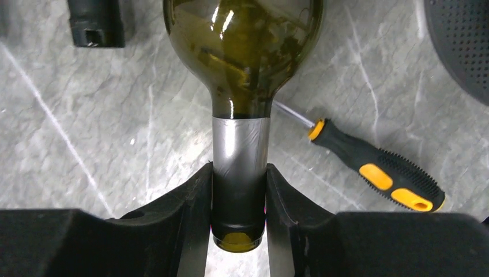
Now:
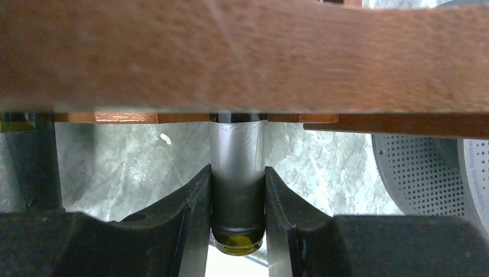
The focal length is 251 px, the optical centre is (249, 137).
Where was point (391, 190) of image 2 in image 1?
[442, 50]
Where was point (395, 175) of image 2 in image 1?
[449, 33]
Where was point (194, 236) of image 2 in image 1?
on the gripper
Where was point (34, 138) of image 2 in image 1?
out of view
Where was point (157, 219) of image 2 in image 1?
on the gripper
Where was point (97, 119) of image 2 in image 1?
out of view
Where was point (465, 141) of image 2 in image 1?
out of view
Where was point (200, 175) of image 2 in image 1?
on the gripper
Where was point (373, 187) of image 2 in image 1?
[418, 46]
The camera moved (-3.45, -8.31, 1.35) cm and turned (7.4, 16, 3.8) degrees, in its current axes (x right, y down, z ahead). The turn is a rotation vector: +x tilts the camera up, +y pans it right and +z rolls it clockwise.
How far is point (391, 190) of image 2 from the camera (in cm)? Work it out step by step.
Match in image 1: (442, 50)
Lens distortion: small
With the camera's turn undone = (442, 50) rotated by (-7.4, -16, -3.8) degrees = (340, 86)
Parallax in y = 86 - 190 = -104 px
Pixels from centre = 86 - 137 = -51 px
Depth = (focal length * move down - pixels from centre * move ahead) / parallax = (251 * (-8.31) - (-51) * 1.35) / (-104) = (-2085.81 - (-68.85)) / (-104) = -2016.96 / (-104) = 19.4 cm
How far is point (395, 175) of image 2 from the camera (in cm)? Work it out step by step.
Match in image 1: (449, 33)
Lens distortion: small
With the camera's turn undone = (449, 33) rotated by (-7.4, -16, -3.8) degrees = (343, 73)
Parallax in y = 73 - 175 = -102 px
Pixels from centre = 73 - 137 = -64 px
Depth = (focal length * move down - pixels from centre * move ahead) / parallax = (251 * (-8.31) - (-64) * 1.35) / (-102) = (-2085.81 - (-86.4)) / (-102) = -1999.41 / (-102) = 19.6 cm
